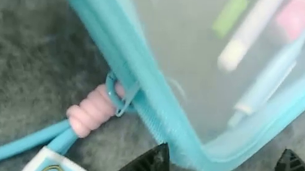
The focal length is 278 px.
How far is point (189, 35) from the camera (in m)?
0.159
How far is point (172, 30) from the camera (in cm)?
15.7
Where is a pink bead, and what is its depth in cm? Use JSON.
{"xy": [89, 112], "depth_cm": 13.8}
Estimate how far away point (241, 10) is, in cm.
17.1
